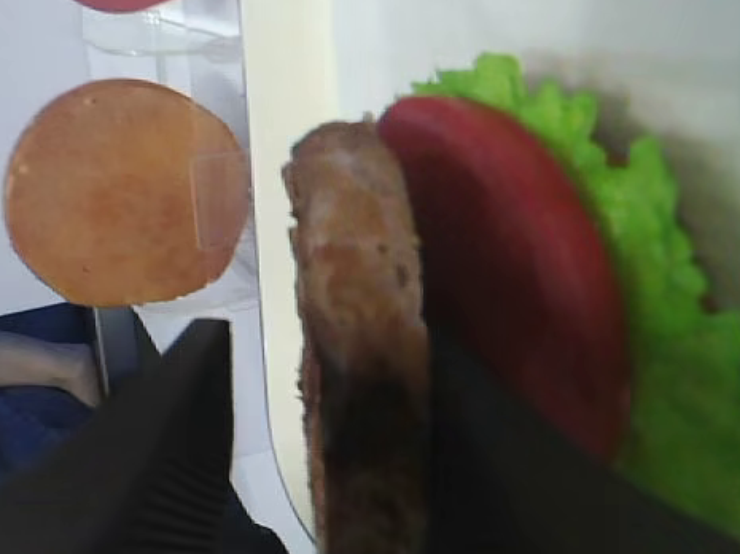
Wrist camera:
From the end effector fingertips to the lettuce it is 5.4 cm.
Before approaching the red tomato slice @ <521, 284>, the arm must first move 3.1 cm right and 1.1 cm up.
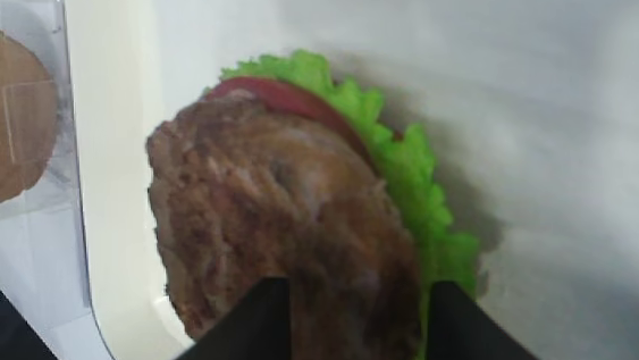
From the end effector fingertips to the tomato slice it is 5.2 cm.
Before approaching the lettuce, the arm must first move 0.9 cm right and 2.9 cm up.
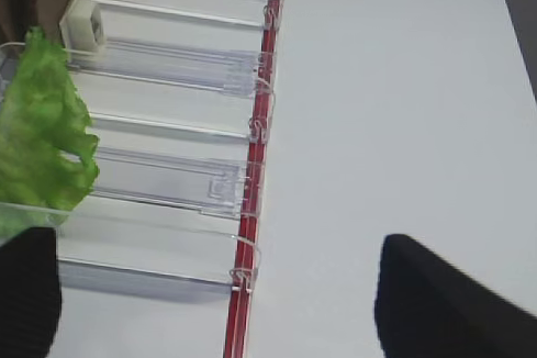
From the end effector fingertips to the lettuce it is 18.7 cm.
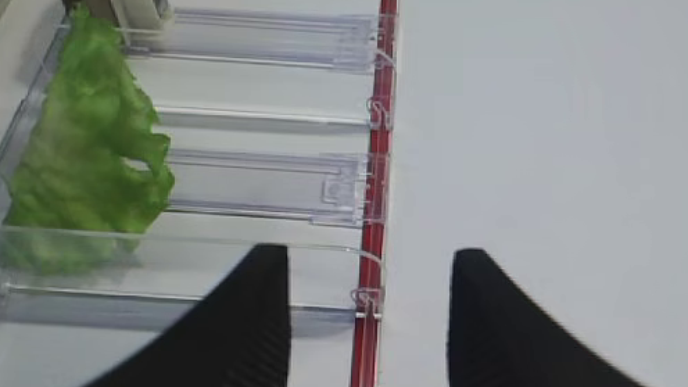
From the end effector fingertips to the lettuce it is 19.5 cm.
